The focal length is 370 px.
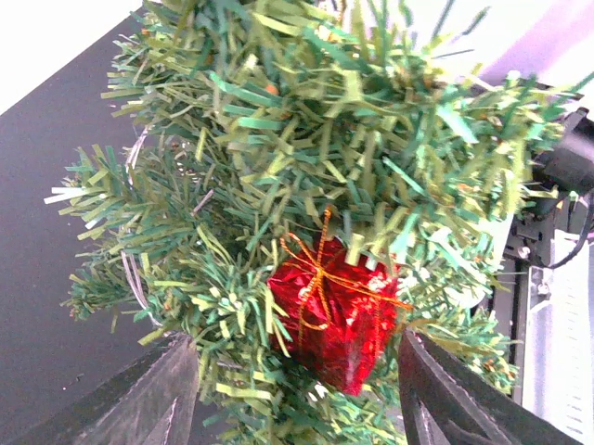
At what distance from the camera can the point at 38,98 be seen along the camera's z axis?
1.937ft

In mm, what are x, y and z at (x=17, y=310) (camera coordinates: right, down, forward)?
(-315, 95, 403)

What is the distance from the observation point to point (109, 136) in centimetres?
55.1

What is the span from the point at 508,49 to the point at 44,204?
0.796m

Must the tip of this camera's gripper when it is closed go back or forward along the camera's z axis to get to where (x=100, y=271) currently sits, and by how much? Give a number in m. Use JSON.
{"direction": "forward", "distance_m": 0.120}

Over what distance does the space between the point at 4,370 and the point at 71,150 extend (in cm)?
30.9

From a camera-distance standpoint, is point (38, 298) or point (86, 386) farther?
point (38, 298)

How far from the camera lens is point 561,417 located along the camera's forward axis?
37.3 cm

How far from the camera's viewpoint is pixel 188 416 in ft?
0.288

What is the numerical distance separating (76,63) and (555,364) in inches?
33.49

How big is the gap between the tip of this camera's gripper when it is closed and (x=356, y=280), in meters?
0.025

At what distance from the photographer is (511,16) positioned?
0.612m

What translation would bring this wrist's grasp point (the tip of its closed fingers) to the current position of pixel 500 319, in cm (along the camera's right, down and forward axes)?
(24.0, 7.9, 33.4)

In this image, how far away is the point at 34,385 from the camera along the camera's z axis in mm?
364

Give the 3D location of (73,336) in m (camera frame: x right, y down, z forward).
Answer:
(-0.244, 0.121, 0.391)

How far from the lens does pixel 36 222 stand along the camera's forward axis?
465 millimetres

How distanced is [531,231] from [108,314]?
535 millimetres

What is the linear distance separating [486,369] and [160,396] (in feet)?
0.512

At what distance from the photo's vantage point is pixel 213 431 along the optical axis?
0.350 meters

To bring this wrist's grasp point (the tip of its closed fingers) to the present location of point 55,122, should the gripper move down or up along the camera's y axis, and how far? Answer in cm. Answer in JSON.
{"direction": "up", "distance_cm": 19.3}

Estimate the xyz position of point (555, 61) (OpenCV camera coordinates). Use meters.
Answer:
(0.459, -0.292, 0.642)

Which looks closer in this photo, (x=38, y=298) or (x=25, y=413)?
(x=25, y=413)

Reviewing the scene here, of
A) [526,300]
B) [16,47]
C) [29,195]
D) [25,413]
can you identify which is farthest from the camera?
[16,47]

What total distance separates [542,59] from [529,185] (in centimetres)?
33.6

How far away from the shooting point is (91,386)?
36.6 cm

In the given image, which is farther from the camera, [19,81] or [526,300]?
[19,81]

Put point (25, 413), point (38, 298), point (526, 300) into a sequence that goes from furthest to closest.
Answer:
point (526, 300)
point (38, 298)
point (25, 413)
